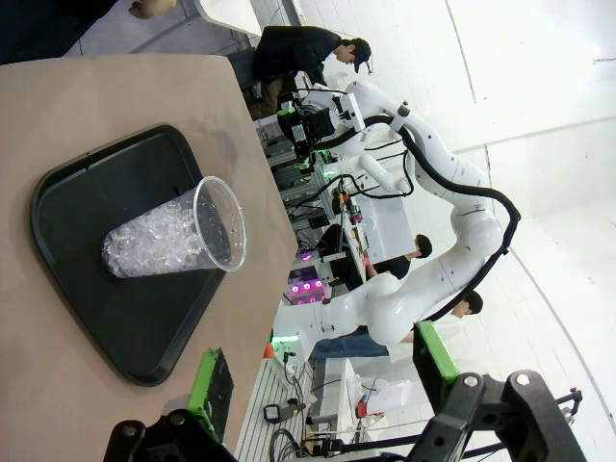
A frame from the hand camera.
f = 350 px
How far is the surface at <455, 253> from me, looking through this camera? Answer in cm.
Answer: That's 82.0 centimeters.
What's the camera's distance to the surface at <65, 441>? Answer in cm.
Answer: About 22.8 centimeters from the camera.
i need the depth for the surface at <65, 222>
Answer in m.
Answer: Roughly 0.290 meters.
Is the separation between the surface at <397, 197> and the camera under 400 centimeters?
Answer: Yes
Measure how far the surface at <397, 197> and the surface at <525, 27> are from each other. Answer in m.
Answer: It comes to 2.692 meters.
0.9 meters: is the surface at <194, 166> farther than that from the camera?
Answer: No
